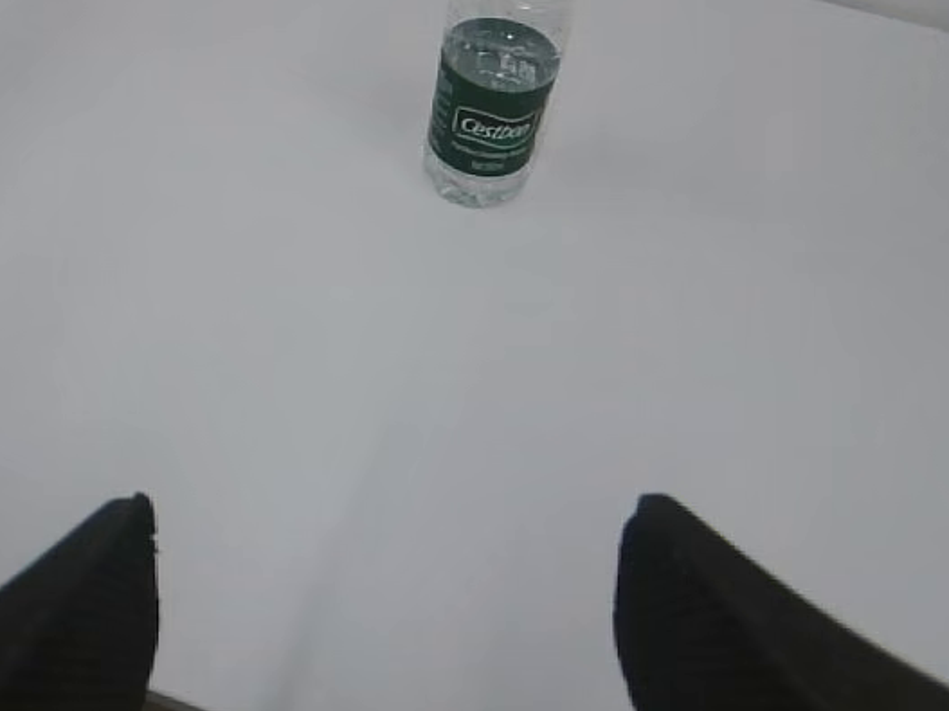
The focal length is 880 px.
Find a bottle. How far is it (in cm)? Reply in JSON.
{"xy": [510, 8], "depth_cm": 40.7}
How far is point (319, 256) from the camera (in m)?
0.452
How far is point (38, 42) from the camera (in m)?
0.532
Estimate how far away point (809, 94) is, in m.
0.573
